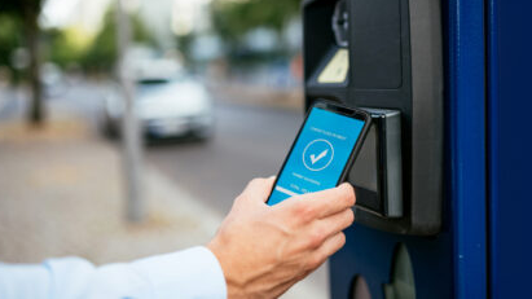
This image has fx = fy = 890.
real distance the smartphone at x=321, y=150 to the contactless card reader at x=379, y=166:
6.6cm
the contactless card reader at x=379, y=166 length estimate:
11.3cm
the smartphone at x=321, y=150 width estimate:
6.5cm
